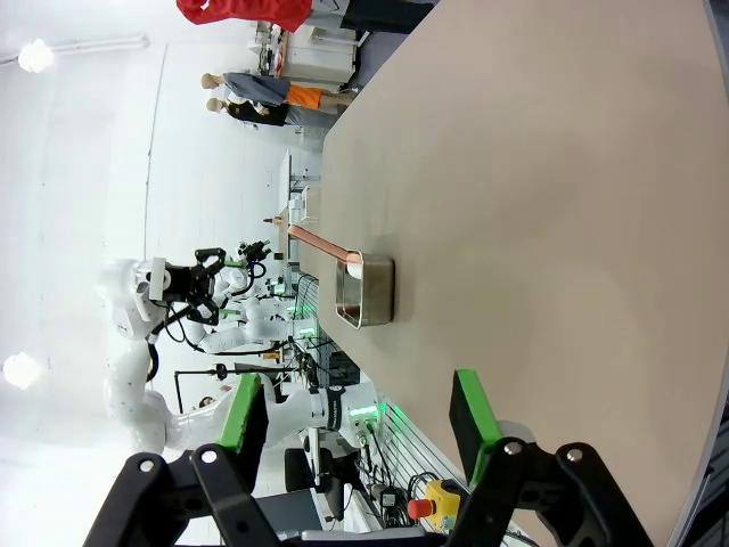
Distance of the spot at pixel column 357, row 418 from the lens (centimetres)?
110.2 centimetres, roughly.
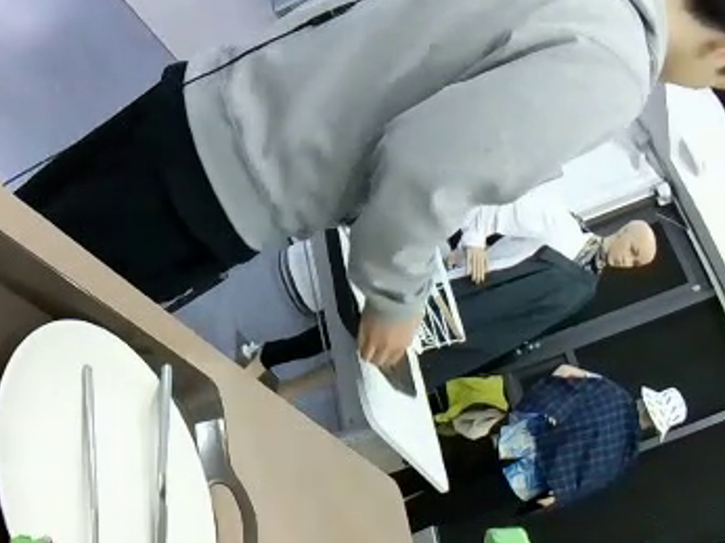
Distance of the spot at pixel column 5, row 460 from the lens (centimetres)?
40.8 centimetres, roughly.
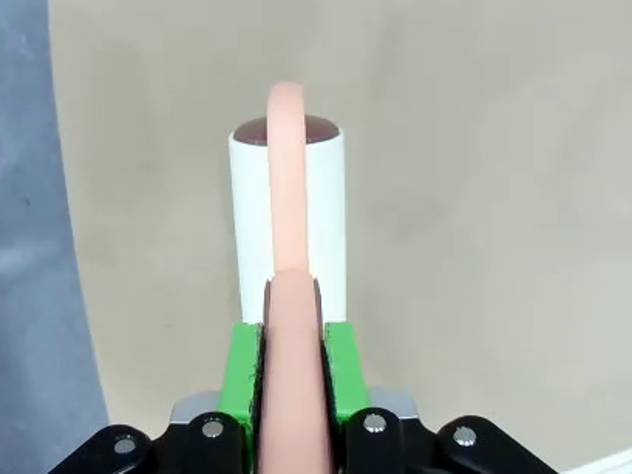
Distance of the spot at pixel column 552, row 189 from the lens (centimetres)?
35.0 centimetres, roughly.
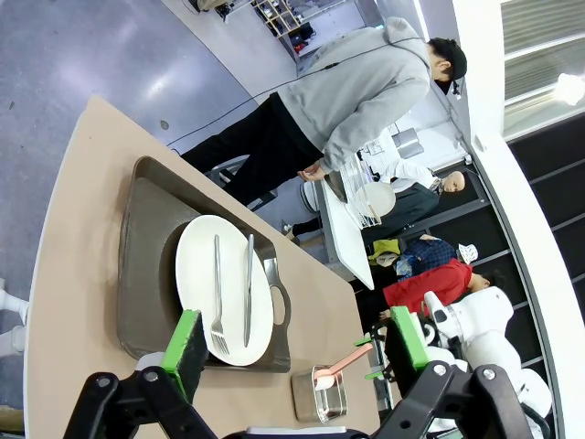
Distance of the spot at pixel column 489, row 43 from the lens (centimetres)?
248.2 centimetres, roughly.
